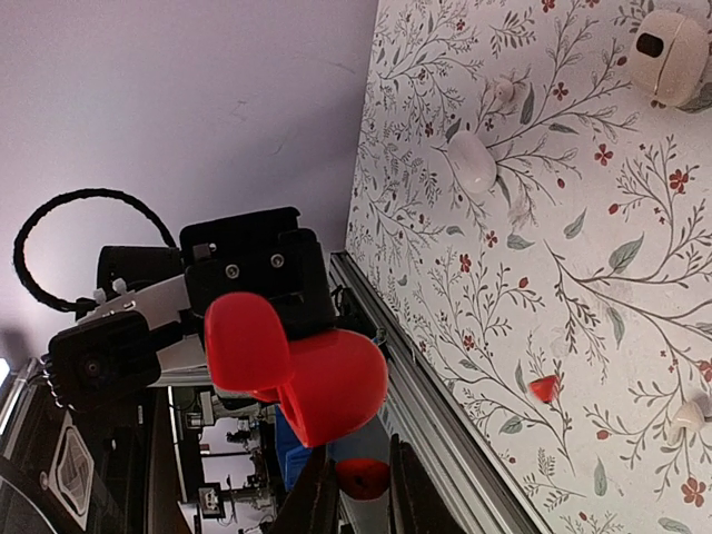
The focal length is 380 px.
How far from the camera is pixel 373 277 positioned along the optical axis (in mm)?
583

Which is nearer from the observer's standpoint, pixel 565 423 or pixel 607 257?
pixel 607 257

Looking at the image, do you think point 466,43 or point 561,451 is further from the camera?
point 466,43

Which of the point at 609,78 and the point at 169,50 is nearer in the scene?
the point at 609,78

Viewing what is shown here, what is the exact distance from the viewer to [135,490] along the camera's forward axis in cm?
340.7

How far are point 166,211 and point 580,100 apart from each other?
66.7cm

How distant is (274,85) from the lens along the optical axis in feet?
1.997

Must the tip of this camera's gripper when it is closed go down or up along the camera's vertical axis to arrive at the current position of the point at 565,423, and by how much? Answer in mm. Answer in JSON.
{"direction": "down", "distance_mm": 64}

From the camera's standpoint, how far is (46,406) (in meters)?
2.591

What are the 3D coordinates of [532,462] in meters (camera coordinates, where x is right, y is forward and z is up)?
(0.143, 0.259, -0.162)

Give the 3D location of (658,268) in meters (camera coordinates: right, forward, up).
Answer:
(0.173, 0.170, -0.002)

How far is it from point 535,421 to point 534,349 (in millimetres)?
59

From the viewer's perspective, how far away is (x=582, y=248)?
0.741 feet

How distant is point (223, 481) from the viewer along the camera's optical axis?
2976mm

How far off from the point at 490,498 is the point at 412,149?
1.319ft

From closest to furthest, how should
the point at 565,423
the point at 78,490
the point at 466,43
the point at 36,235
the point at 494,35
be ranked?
the point at 565,423, the point at 494,35, the point at 466,43, the point at 36,235, the point at 78,490

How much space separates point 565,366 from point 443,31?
36.3 cm

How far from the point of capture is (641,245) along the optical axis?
0.181m

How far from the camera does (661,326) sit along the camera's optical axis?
167 mm

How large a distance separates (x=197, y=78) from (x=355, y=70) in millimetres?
286

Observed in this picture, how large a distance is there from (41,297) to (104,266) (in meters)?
0.070

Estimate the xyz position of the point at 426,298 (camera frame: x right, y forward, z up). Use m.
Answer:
(0.080, 0.430, -0.039)

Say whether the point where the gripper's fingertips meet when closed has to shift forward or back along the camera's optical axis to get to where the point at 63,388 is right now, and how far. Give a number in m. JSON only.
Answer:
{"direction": "forward", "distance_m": 0.028}

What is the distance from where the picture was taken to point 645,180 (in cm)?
17.5

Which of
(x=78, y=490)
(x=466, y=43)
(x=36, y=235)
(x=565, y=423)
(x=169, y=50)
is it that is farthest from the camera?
(x=78, y=490)

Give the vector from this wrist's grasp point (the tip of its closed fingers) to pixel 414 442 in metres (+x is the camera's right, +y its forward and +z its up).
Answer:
(0.071, 0.348, -0.173)

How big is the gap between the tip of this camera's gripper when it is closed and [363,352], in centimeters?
3.0
